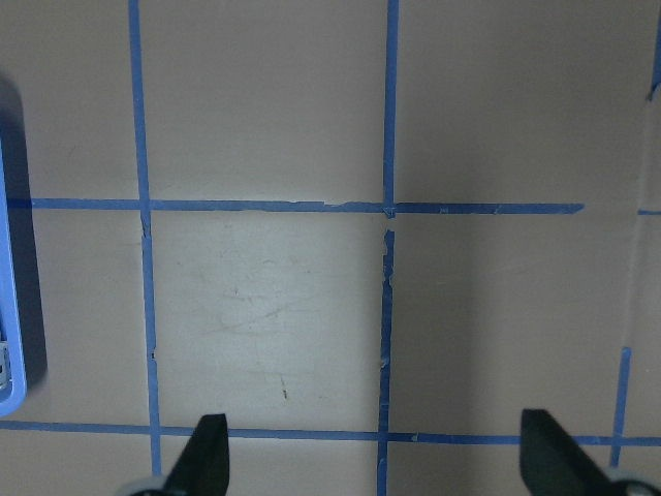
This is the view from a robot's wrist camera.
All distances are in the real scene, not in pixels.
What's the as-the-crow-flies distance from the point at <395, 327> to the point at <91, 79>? 379 mm.
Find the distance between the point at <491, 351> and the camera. 484 mm.
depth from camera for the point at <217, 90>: 452 mm.
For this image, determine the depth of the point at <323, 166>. 461 mm.
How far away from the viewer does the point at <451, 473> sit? 506 mm.
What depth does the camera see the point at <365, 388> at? 494 mm.
